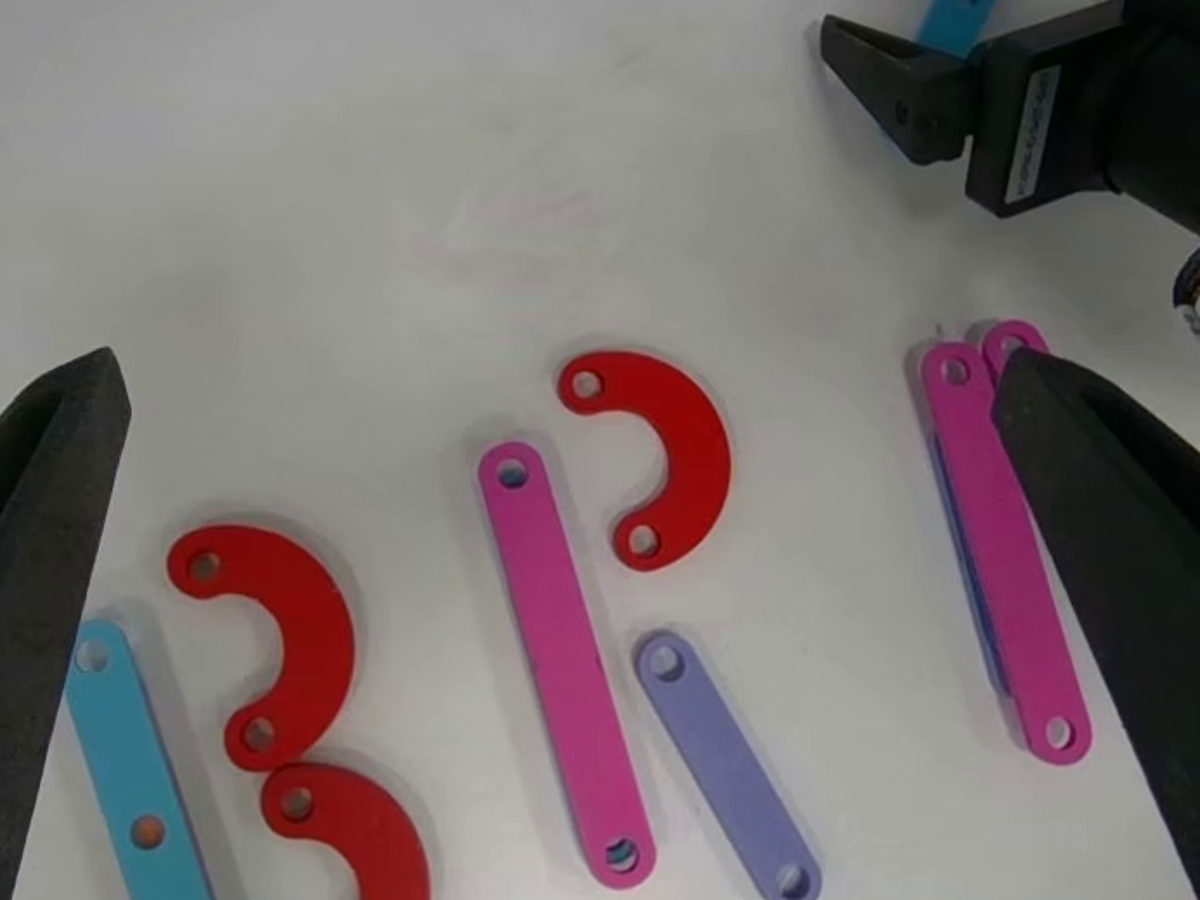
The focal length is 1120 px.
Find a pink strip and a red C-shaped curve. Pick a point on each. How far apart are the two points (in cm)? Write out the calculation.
Pink strip: at (513, 471), depth ≈ 33.9 cm
Red C-shaped curve: at (251, 563), depth ≈ 32.5 cm
Offset across the image ≈ 8.1 cm
Depth offset = 33.9 - 32.5 = 1.4 cm
Straight-line distance = sqrt(offset across the image^2 + depth offset^2) = sqrt(8.1^2 + 1.4^2) = 8.2 cm
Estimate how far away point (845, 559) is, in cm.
34.4
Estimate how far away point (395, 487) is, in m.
0.34
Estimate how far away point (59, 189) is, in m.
0.35
